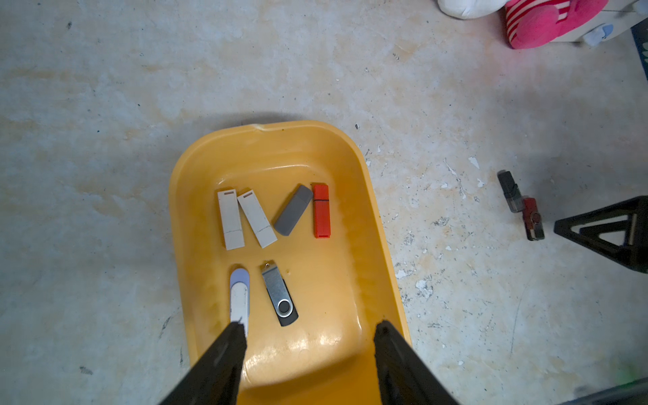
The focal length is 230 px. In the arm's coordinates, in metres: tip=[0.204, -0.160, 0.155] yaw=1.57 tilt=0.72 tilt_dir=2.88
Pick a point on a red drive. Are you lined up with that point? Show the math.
Red drive: pixel (320, 189)
Spot straight below the gripper: (285, 288)
Offset right in the image ≈ 0.036 m
Offset up in the image ≈ 0.097 m
Image right, in the arm's axes = (cos(yaw), sin(yaw)) = (cos(1.57), sin(1.57)) = (0.001, 1.000)
Image up, in the arm's axes = (-sin(yaw), cos(yaw)) = (-1.000, 0.001)
Move = offset right * image right + offset up * image up = 0.036 * (0.001, 1.000) + 0.097 * (-1.000, 0.001) = (-0.097, 0.036) m
New position = tip + move = (0.204, -0.160) + (-0.097, 0.036) = (0.107, -0.124) m
Length of the move = sqrt((-0.097)^2 + 0.036^2) = 0.103 m
Lined up (within 0.02 m)? 0.103 >= 0.02, so no
